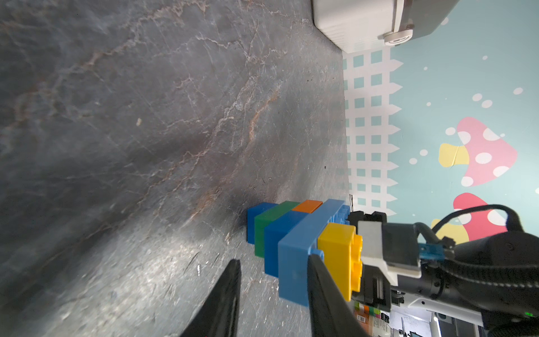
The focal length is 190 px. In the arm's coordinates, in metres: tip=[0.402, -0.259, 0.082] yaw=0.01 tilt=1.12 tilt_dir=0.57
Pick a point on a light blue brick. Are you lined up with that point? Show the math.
Light blue brick: at (294, 263)
Where the gripper would land, going straight down: (188, 244)
Offset right in the image ≈ 0.008 m
Offset up in the image ≈ 0.002 m
Image right, in the arm's axes = (cos(yaw), sin(yaw)) = (cos(0.01), sin(0.01)) = (1.000, 0.010)
Image up, in the arm's axes = (-sin(yaw), cos(yaw)) = (-0.010, 1.000)
Move = offset right × image right + offset up × image up = 0.008 × (1.000, 0.010) + 0.002 × (-0.010, 1.000) = (0.008, 0.002) m
Goal = tip + move = (0.402, -0.259) + (0.008, 0.002) = (0.410, -0.257) m
Distance to move = √(0.008² + 0.002²) = 0.008 m
Lined up (within 0.02 m)? 0.008 < 0.02, so yes
